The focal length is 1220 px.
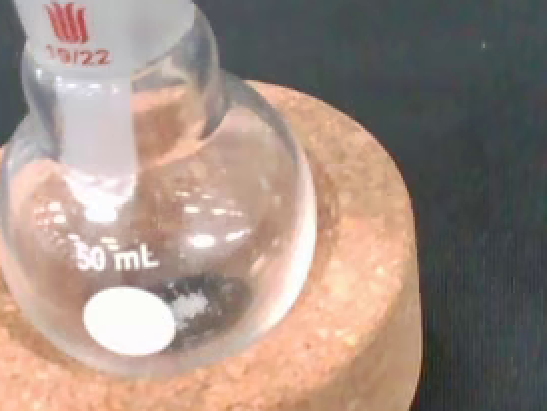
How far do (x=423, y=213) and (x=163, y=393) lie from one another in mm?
79

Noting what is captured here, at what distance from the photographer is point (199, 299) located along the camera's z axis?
16.6 centimetres

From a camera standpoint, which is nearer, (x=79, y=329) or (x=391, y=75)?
(x=79, y=329)

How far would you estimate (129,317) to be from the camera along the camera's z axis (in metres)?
0.166

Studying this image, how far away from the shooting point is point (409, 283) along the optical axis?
18.1 centimetres

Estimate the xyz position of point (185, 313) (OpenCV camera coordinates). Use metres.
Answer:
(-0.012, 0.015, 0.166)

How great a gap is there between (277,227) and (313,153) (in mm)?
27

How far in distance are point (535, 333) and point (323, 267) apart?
0.047 m

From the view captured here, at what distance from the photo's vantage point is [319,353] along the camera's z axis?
16.8 cm

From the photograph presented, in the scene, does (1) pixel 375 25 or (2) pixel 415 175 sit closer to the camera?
(2) pixel 415 175

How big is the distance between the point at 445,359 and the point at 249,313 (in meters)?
0.048

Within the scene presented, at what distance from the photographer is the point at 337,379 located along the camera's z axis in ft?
0.548

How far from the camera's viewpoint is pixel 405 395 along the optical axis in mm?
190

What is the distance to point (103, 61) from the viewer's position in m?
0.151

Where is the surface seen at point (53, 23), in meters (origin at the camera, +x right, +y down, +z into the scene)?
(-0.027, -0.022, 0.147)

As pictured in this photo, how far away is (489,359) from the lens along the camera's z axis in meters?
0.203

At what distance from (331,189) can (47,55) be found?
55mm

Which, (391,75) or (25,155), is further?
(391,75)

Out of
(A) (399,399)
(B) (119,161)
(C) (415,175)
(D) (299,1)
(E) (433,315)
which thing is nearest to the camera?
(B) (119,161)

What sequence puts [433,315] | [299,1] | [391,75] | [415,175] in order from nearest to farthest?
[433,315], [415,175], [391,75], [299,1]

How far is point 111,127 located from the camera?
0.519ft

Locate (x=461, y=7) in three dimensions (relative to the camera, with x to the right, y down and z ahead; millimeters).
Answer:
(40, -42, 270)
